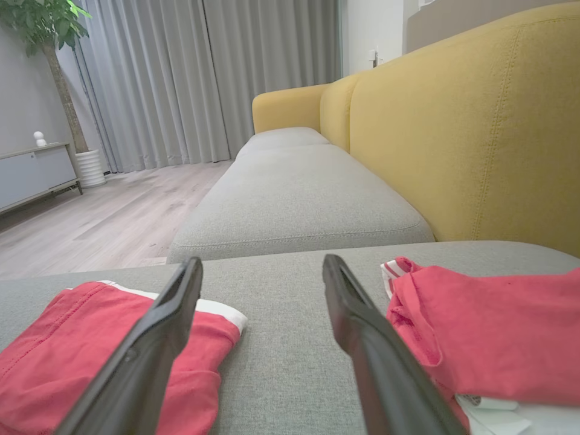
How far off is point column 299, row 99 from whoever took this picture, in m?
2.605 m.
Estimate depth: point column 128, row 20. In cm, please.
310.0 cm.
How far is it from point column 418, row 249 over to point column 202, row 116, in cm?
344.4 cm.
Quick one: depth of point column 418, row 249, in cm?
43.9 cm.
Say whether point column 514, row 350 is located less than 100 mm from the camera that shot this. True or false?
False.
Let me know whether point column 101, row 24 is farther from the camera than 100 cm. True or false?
True.
